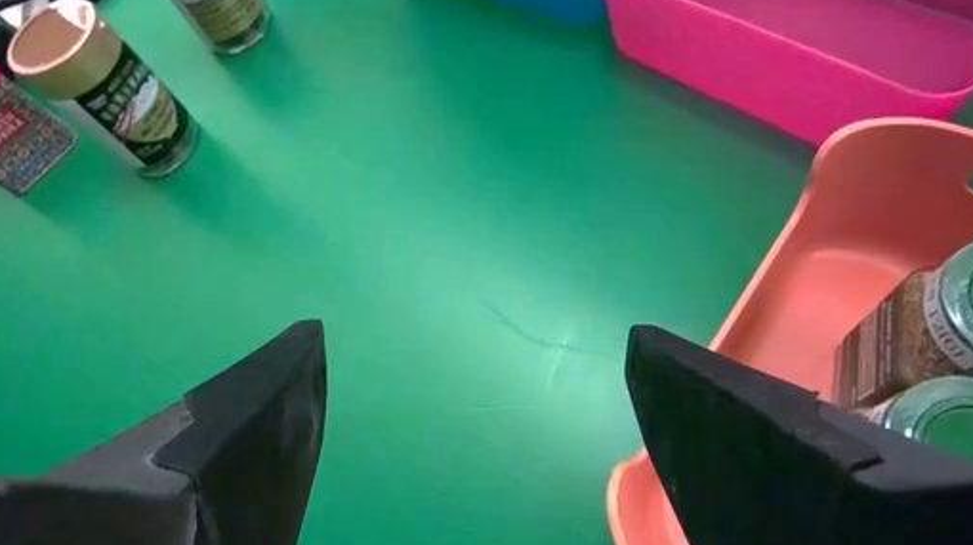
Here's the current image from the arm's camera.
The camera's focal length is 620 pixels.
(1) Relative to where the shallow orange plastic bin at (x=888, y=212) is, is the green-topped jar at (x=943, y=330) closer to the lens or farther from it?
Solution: closer
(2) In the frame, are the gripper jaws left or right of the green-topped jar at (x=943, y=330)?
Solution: left
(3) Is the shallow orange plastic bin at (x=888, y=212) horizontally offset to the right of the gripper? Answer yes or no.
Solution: yes
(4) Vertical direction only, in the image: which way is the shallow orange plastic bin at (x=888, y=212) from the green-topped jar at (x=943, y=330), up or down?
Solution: up
